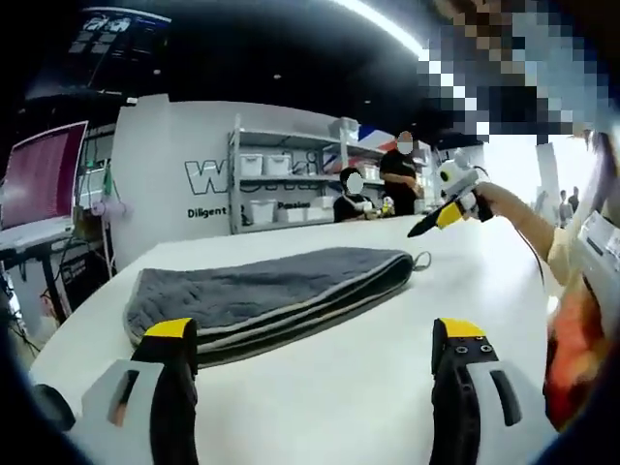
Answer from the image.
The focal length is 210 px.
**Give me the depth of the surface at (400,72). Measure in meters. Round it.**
About 2.1 m.

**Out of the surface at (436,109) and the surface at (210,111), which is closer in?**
The surface at (210,111).

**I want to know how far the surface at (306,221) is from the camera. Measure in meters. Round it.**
About 2.5 m.

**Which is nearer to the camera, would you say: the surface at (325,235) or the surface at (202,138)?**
The surface at (325,235).

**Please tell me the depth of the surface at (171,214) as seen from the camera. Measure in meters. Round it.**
About 2.2 m.

